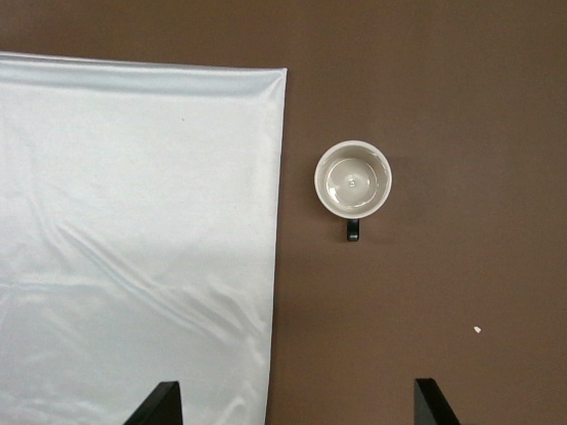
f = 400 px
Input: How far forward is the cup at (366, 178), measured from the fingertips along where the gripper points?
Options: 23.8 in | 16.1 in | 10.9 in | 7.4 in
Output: 16.1 in
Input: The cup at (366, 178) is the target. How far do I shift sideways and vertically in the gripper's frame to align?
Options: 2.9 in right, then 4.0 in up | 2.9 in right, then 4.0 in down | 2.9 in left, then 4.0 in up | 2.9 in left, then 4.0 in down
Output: 2.9 in right, then 4.0 in up
